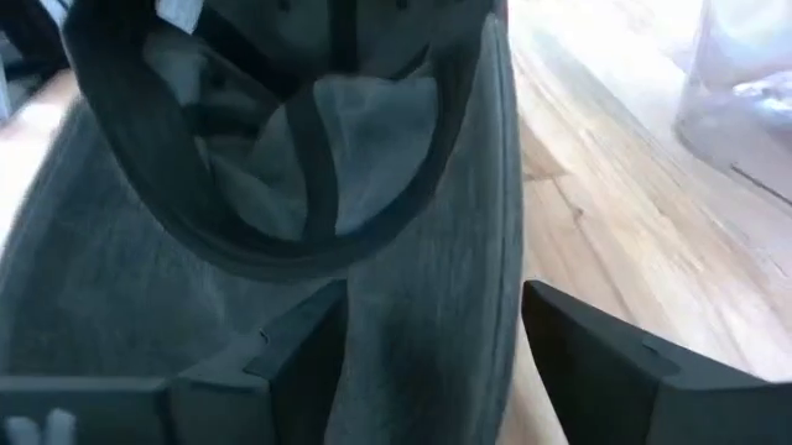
sideways move needed to align with the brim at 421,310 (centimeters)? Format: JSON Use signs: + is left.
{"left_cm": 0.4}
